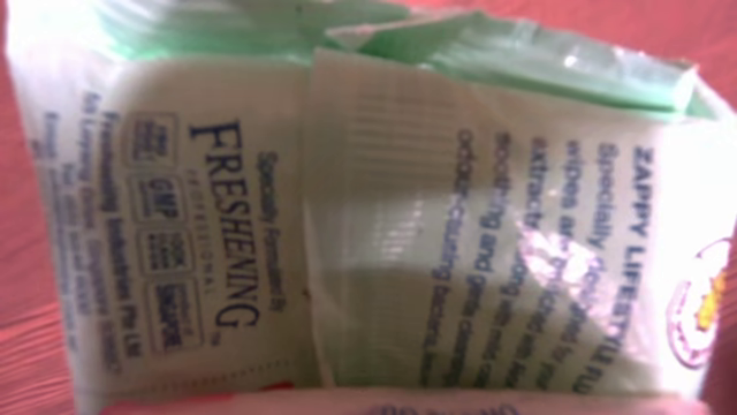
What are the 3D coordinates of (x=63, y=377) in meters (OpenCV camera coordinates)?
(-0.218, 0.120, 0.263)

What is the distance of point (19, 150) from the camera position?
24.6cm

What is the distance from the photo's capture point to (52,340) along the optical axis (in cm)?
26.0

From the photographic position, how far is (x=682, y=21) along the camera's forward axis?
26.5 cm

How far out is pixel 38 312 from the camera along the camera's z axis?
0.846 feet

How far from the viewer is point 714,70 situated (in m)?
0.269

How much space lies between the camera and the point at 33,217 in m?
0.251

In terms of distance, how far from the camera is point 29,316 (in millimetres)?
258

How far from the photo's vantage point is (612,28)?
26.2 centimetres

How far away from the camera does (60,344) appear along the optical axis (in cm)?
26.1
